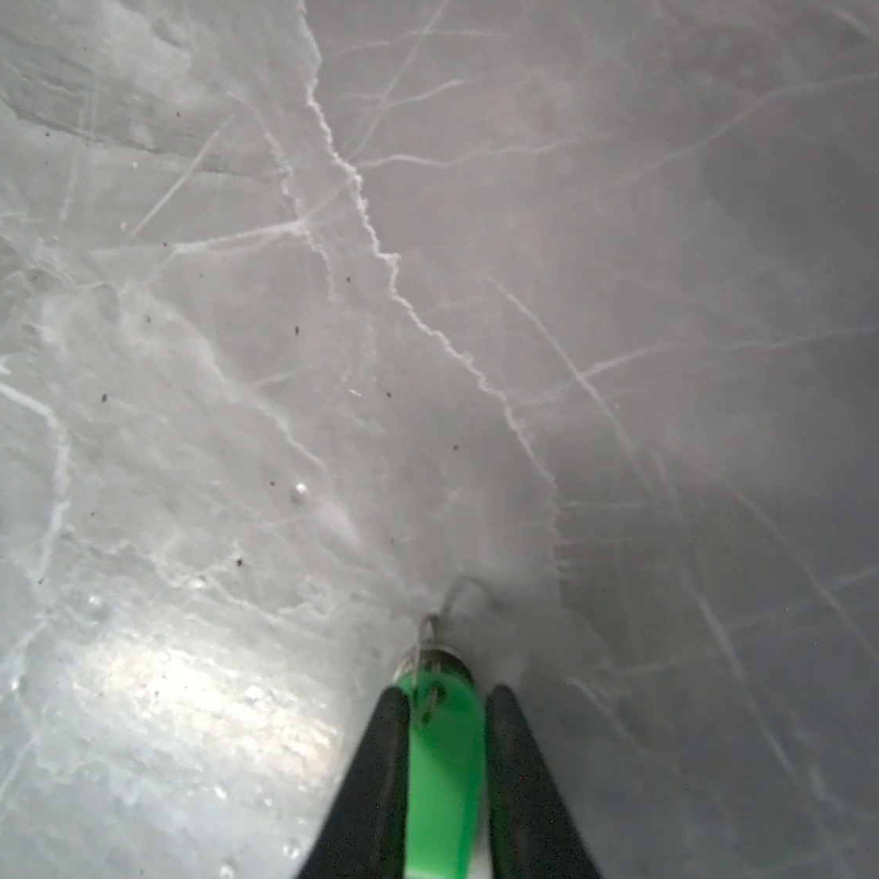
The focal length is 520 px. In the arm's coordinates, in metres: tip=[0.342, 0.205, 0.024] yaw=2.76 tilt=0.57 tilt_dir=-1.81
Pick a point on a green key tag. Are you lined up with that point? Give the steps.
Green key tag: at (440, 761)
Going straight down, the gripper lands at: (437, 710)
Gap right in the image: about 0.001 m
Gap up in the image: about -0.007 m
Image right, in the arm's axes = (cos(yaw), sin(yaw)) = (cos(2.76), sin(2.76)) = (-0.928, 0.372)
Image up, in the arm's axes = (-sin(yaw), cos(yaw)) = (-0.372, -0.928)
Move = gap right * image right + gap up * image up = 0.001 * (-0.928, 0.372) + (-0.007) * (-0.372, -0.928) = (0.002, 0.007) m
Target = tip + move = (0.342, 0.205) + (0.002, 0.007) = (0.344, 0.212) m
Length of the move = sqrt(0.002^2 + 0.007^2) = 0.007 m
Lined up (within 0.02 m)? 0.007 < 0.02, so yes
